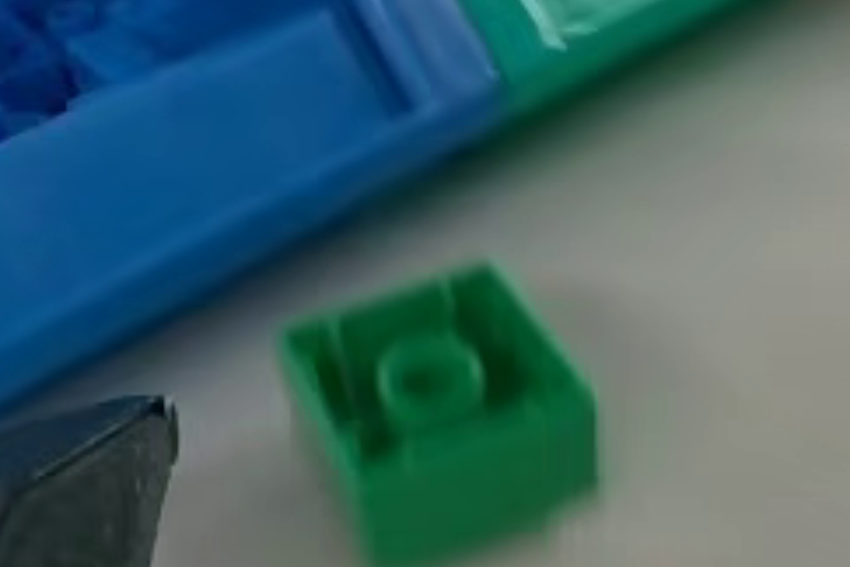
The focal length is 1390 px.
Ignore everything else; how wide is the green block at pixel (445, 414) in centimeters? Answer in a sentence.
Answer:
The real width of the green block at pixel (445, 414) is roughly 3.3 centimetres.
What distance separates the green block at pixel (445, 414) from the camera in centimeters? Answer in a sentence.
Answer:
The green block at pixel (445, 414) is at a depth of 17.5 centimetres.
